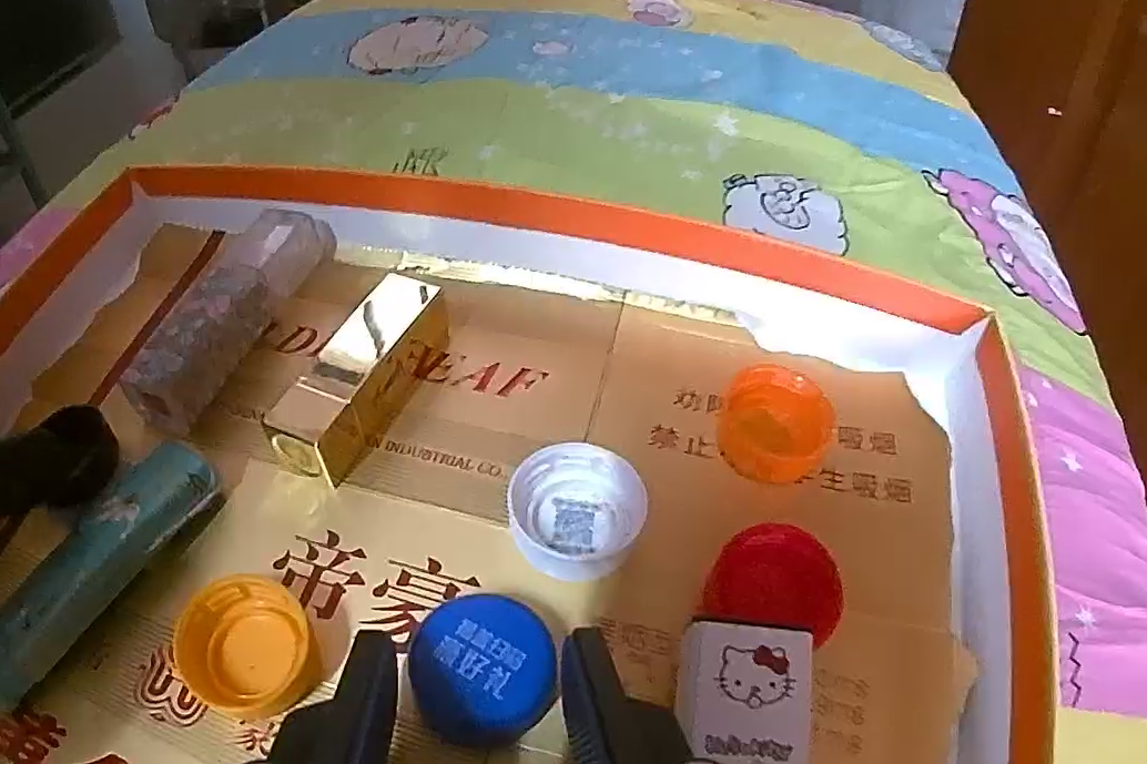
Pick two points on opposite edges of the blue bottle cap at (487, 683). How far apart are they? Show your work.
True size ≈ 3.0 cm
Edges: (465, 595), (502, 743)
Apparent size = √((502 - 465)² + (743 - 595)²) = 153 px
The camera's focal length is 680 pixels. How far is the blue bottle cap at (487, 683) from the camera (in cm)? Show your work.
Depth = focal length · true size / apparent size = 680 · 3.0 / 153 = 13.3 cm
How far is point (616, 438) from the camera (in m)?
0.17
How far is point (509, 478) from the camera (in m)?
0.17
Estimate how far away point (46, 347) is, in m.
0.20
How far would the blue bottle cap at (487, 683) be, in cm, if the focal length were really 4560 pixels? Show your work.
Depth = focal length · true size / apparent size = 4560 · 3.0 / 153 = 89.4 cm
